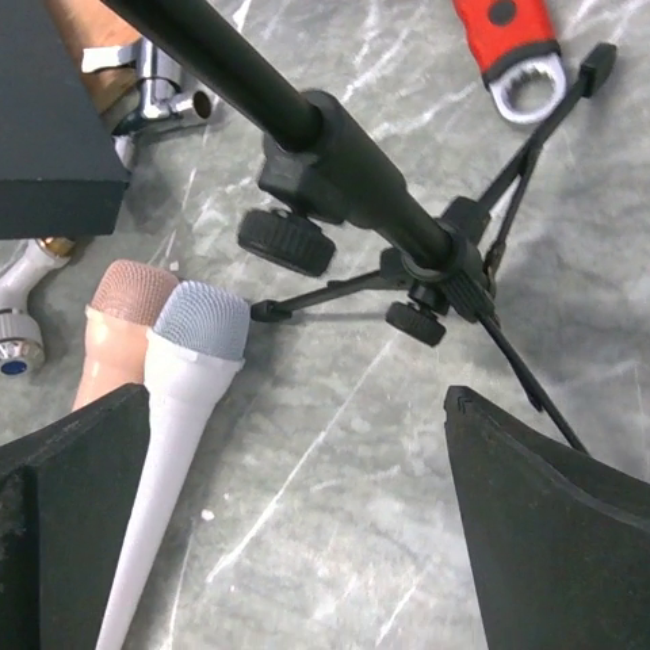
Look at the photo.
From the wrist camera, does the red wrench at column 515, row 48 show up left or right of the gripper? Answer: Right
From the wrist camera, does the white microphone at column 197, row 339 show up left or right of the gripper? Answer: Left
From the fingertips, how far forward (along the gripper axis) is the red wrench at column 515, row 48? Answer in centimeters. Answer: 17.5 centimeters
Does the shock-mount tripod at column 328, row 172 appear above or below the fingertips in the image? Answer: Above
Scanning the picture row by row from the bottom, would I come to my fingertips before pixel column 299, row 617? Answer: No
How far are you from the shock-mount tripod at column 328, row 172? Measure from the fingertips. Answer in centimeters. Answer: 5.7 centimeters
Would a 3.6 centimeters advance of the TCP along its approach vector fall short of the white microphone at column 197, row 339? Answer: Yes
